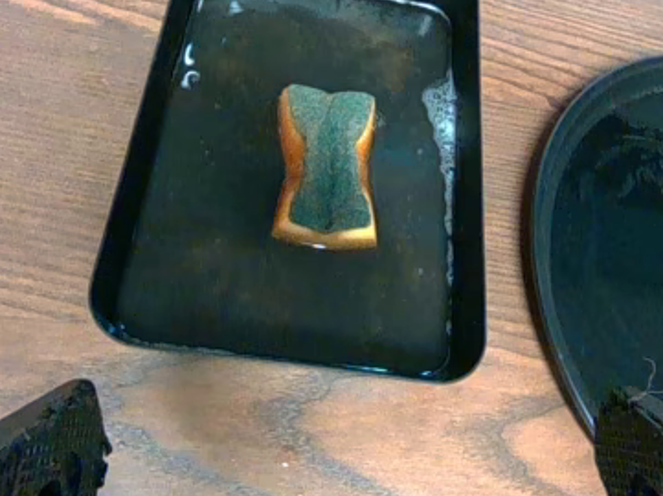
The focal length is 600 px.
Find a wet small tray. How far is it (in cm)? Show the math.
Pixel: (201, 239)
Edge pixels: (134, 124), (482, 166)
Apparent size = sqrt((482 - 134)^2 + (166 - 124)^2) = 351 px
Physical size ≈ 19.1 cm
Depth = focal length * physical size / apparent size = 600 * 19.1 / 351 = 32.6 cm
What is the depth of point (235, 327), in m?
0.30
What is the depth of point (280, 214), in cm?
31.7
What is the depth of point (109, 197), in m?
0.32
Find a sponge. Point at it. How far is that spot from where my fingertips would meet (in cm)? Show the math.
Where the fingertips would meet: at (345, 414), depth ≈ 9.5 cm
Sponge: at (324, 164), depth ≈ 32.2 cm
Forward = object depth - fingertip depth = 32.2 - 9.5 = 22.7 cm
Right of the fingertips ≈ -1.4 cm
Down from the fingertips ≈ -5.5 cm
Distance = sqrt(forward^2 + right^2 + down^2) = sqrt(22.7^2 + (-1.4)^2 + (-5.5)^2) = 23.4 cm
